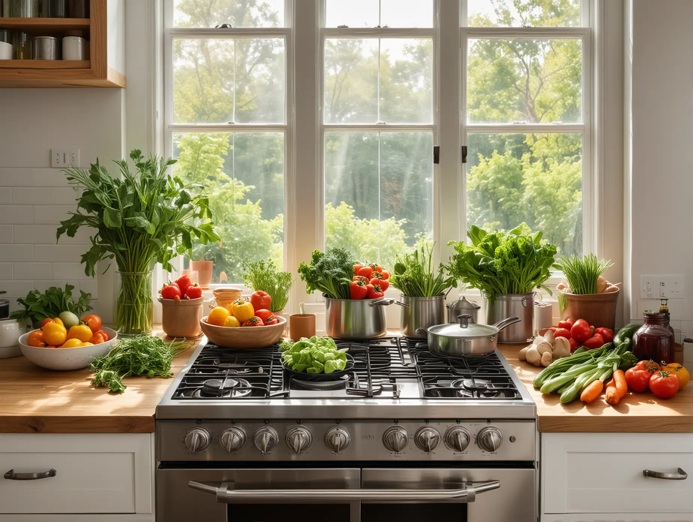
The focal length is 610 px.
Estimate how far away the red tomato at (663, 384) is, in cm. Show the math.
Endpoints: (648, 384), (679, 384)
Physical span ≈ 9.8 cm
Apparent span = 679 - 648 = 31 px
Depth = focal length · physical span / apparent span = 610 · 9.8 / 31 = 192.8 cm
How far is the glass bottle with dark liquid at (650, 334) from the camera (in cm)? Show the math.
Endpoints: (657, 312), (658, 363)
Physical span ≈ 18.9 cm
Apparent span = √((658 - 657)² + (363 - 312)²) = 51 px
Depth = focal length · physical span / apparent span = 610 · 18.9 / 51 = 226.1 cm
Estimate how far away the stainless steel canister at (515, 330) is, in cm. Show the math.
Endpoints: (508, 293), (508, 343)
Physical span ≈ 21.3 cm
Apparent span = 343 - 293 = 50 px
Depth = focal length · physical span / apparent span = 610 · 21.3 / 50 = 259.9 cm
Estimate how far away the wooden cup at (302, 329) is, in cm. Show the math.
Endpoints: (297, 313), (297, 341)
Physical span ≈ 11.5 cm
Apparent span = 341 - 313 = 28 px
Depth = focal length · physical span / apparent span = 610 · 11.5 / 28 = 250.5 cm
